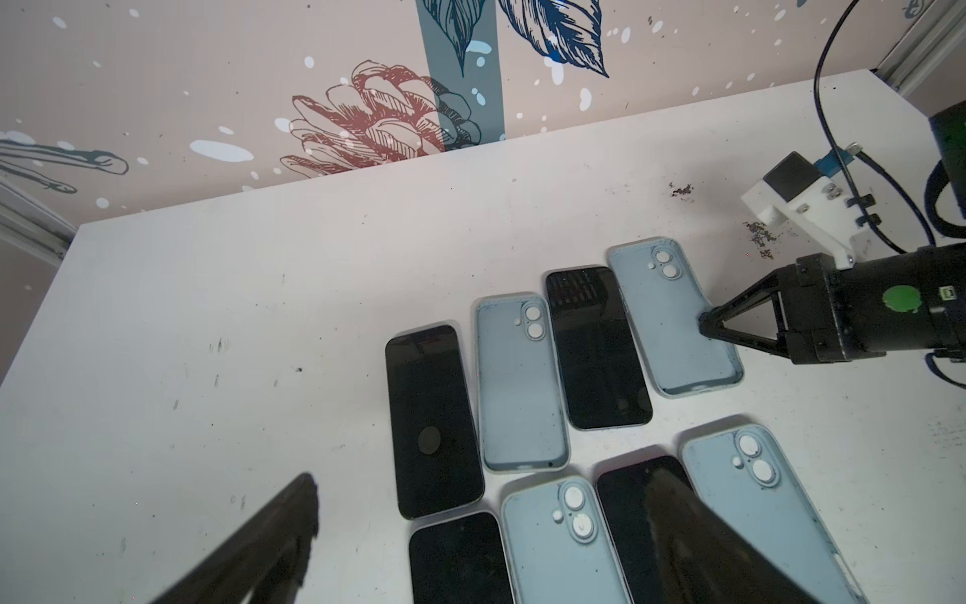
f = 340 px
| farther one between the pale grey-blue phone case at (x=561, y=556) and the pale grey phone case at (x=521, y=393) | pale grey phone case |
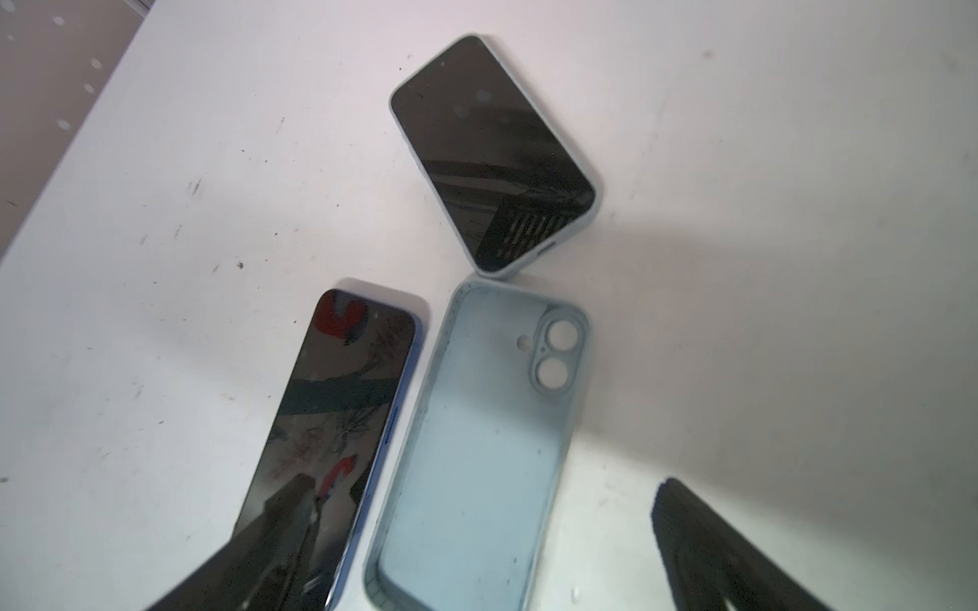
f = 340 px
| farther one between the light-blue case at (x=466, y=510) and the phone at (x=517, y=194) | phone |
